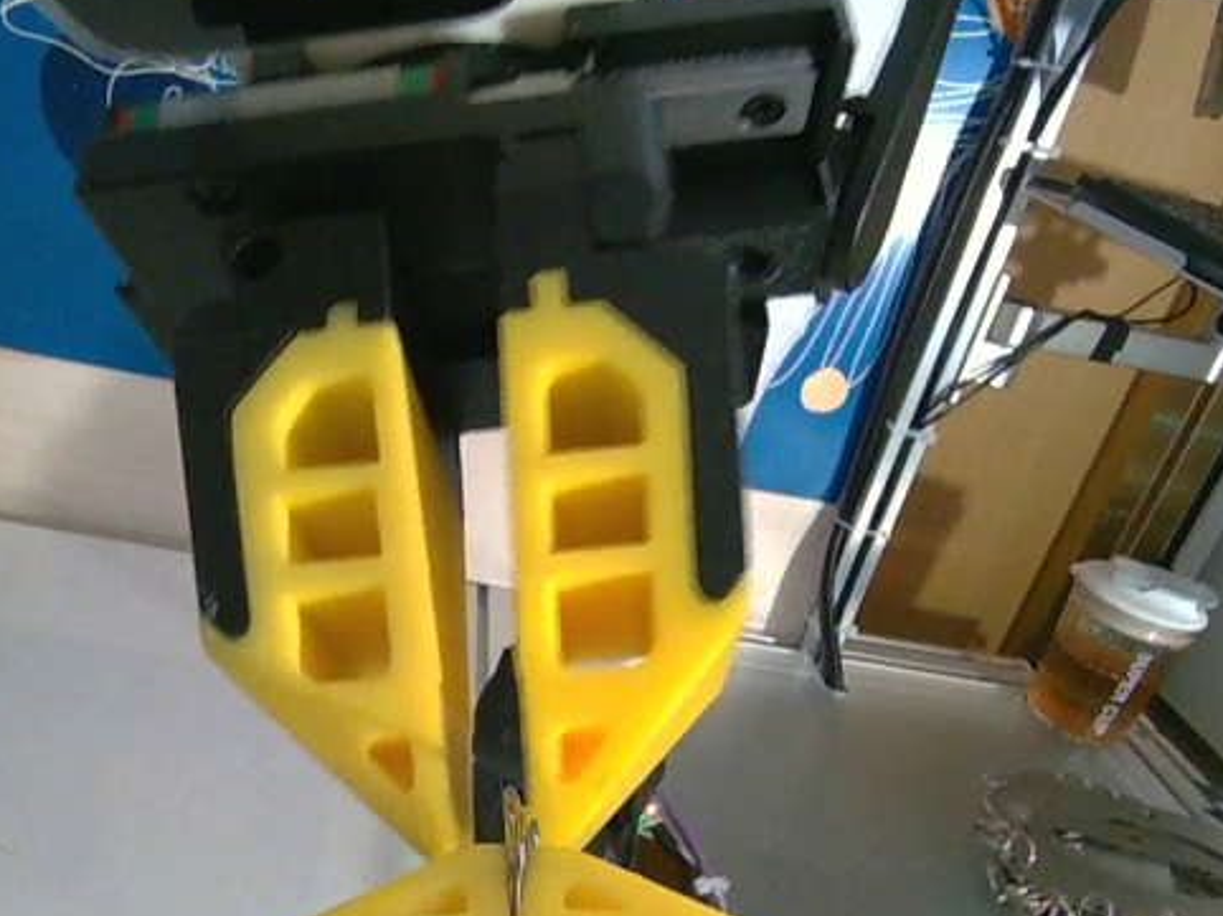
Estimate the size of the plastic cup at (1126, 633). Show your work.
Physical size: about 14.5 cm
Endpoints: (1087, 741), (1151, 567)
Size in the image = sqrt((1151 - 1087)^2 + (741 - 567)^2) = 185 px
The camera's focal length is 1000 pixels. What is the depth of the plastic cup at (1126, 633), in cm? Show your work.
Depth = focal length * physical size / size in the image = 1000 * 14.5 / 185 = 78.4 cm
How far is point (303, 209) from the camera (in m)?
0.12
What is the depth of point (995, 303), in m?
0.69
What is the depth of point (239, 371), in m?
0.11
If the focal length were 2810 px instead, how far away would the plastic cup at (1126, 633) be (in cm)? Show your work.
Depth = focal length * physical size / size in the image = 2810 * 14.5 / 185 = 220.2 cm
